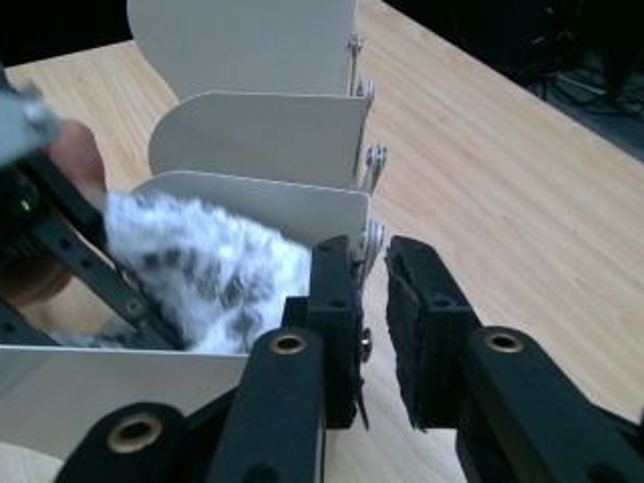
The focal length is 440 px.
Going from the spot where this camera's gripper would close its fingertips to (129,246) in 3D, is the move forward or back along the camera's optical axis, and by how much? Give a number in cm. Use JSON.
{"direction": "forward", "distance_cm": 5.0}

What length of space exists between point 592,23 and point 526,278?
1947 mm

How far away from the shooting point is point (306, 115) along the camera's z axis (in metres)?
0.196

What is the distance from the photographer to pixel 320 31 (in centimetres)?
23.1

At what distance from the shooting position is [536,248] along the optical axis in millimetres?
344

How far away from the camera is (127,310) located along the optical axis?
167mm

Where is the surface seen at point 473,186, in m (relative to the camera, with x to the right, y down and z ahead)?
(0.135, -0.049, 0.386)

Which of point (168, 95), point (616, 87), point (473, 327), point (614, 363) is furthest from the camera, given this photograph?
point (616, 87)

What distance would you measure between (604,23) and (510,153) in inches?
70.12

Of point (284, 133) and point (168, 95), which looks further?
point (168, 95)

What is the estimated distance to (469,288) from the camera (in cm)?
31.7

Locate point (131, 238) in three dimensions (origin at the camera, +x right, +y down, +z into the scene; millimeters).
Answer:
(-69, -1, 161)

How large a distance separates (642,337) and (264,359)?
33.4 centimetres

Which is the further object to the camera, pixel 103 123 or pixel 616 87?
pixel 616 87

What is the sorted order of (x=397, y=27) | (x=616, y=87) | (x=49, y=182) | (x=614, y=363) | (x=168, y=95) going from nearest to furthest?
(x=49, y=182)
(x=614, y=363)
(x=168, y=95)
(x=397, y=27)
(x=616, y=87)

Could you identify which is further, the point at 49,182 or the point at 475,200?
the point at 475,200

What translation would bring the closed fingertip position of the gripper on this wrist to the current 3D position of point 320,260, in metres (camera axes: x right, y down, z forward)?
(-0.012, -0.002, -0.017)

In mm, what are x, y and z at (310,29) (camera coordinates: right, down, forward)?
(-6, -112, 230)

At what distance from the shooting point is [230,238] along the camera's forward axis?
0.160 metres

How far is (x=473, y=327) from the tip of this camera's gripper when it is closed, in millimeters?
41

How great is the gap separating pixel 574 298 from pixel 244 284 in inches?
10.55

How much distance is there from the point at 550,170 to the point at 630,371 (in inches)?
7.78

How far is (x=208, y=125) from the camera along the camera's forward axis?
0.661ft

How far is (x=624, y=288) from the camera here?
32.4 cm

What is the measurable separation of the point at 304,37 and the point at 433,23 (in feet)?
4.990

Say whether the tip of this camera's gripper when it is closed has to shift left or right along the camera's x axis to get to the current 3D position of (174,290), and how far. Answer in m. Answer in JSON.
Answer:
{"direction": "left", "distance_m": 0.067}

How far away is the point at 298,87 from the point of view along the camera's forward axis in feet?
0.803
